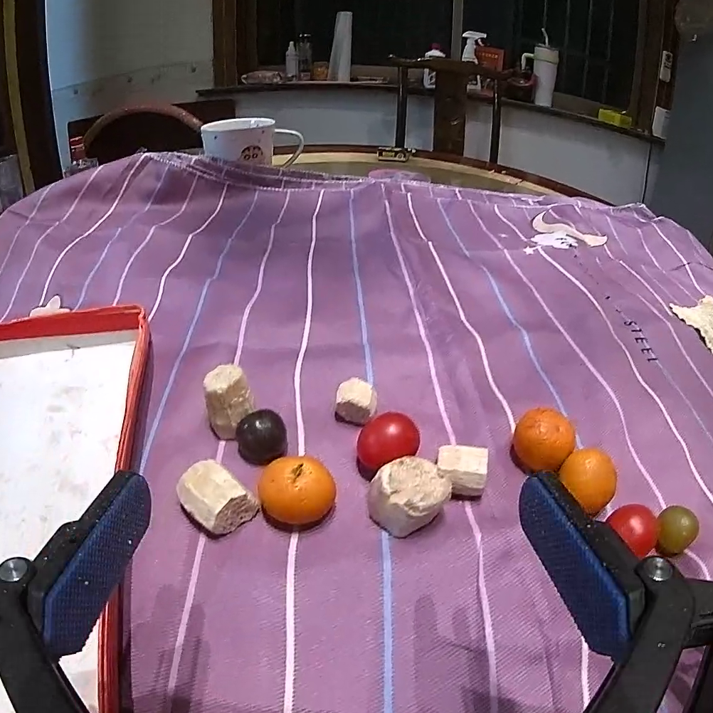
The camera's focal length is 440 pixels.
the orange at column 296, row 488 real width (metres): 0.04
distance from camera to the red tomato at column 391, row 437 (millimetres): 210
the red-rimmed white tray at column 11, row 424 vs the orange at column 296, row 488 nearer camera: orange
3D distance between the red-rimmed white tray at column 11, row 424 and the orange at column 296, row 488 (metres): 0.21
